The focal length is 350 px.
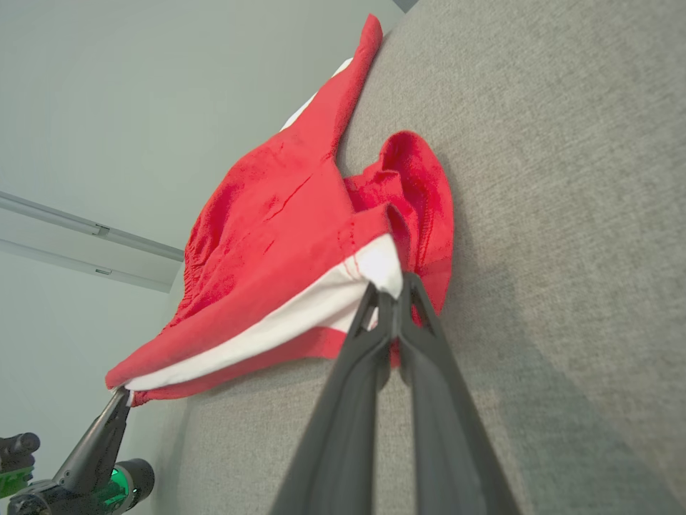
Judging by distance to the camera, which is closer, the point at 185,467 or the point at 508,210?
the point at 508,210

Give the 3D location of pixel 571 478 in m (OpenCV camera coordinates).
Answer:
(0.064, 0.062, 0.090)

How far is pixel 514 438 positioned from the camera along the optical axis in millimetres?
105

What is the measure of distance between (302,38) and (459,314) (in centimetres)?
60.2

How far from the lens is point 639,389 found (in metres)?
0.084

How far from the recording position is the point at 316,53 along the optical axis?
60.1 cm

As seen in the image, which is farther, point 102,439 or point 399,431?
point 102,439

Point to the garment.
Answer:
(282, 237)

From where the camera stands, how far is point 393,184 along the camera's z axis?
16.6cm

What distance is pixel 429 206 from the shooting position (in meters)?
0.154

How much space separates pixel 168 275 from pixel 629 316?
1239 mm

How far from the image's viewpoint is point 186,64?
637 millimetres

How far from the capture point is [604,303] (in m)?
0.096

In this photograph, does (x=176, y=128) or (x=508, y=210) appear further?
(x=176, y=128)

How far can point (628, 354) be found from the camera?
3.45 inches

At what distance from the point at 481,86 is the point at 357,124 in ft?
0.361

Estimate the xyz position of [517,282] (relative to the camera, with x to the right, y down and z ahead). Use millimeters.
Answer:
(62, 9, 119)

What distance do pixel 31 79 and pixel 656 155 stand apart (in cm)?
92.0
